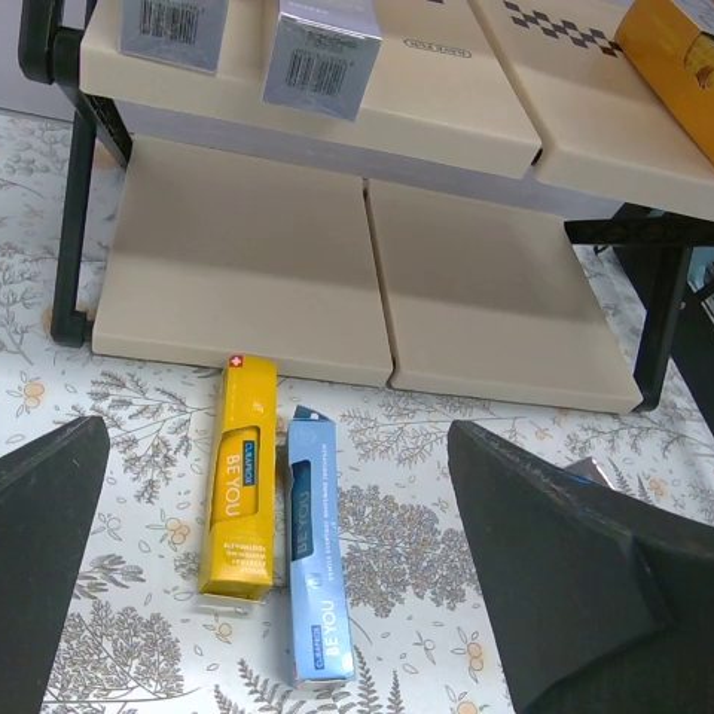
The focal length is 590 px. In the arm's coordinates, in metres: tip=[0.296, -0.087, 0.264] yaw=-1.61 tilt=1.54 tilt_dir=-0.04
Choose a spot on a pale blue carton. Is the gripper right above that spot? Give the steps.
Pale blue carton: at (317, 586)
Where the gripper would land: (169, 645)
Gap right in the picture ≈ 0.077 m
Gap up in the picture ≈ 0.028 m
Picture right, in the arm's axes = (cos(yaw), sin(yaw)) = (cos(-1.61), sin(-1.61)) = (-0.039, -0.999)
Picture up, in the arm's axes = (-sin(yaw), cos(yaw)) = (0.999, -0.039)
Move = gap right * picture right + gap up * picture up = 0.077 * (-0.039, -0.999) + 0.028 * (0.999, -0.039) = (0.025, -0.078) m
New position = tip + move = (0.296, -0.087) + (0.025, -0.078) = (0.321, -0.165) m
Length of the move = sqrt(0.025^2 + (-0.078)^2) = 0.082 m
Lined up (within 0.02 m)? 0.082 >= 0.02, so no
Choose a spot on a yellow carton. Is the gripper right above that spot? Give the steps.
Yellow carton: at (238, 539)
Where the gripper would land: (169, 645)
Gap right in the picture ≈ 0.030 m
Gap up in the picture ≈ 0.053 m
Picture right, in the arm's axes = (cos(yaw), sin(yaw)) = (cos(-1.61), sin(-1.61)) = (-0.039, -0.999)
Picture up, in the arm's axes = (-sin(yaw), cos(yaw)) = (0.999, -0.039)
Move = gap right * picture right + gap up * picture up = 0.030 * (-0.039, -0.999) + 0.053 * (0.999, -0.039) = (0.052, -0.032) m
New position = tip + move = (0.296, -0.087) + (0.052, -0.032) = (0.348, -0.119) m
Length of the move = sqrt(0.052^2 + (-0.032)^2) = 0.061 m
Lined up (within 0.02 m)? 0.061 >= 0.02, so no
